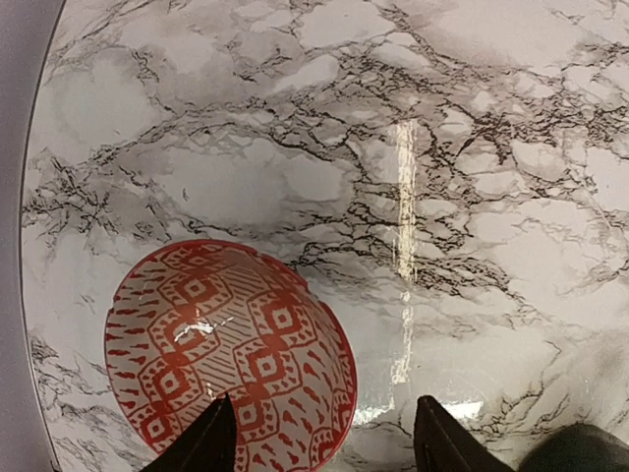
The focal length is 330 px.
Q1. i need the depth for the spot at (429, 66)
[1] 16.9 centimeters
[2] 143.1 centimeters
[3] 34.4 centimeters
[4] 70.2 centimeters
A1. [1]

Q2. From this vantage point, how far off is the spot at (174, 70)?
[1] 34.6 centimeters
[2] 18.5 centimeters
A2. [2]

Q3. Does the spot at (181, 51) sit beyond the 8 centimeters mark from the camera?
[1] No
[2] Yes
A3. [2]

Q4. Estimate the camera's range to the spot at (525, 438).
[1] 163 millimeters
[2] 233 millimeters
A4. [1]

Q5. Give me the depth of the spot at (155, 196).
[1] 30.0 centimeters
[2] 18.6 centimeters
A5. [2]

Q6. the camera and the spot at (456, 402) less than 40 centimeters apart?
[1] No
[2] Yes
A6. [2]

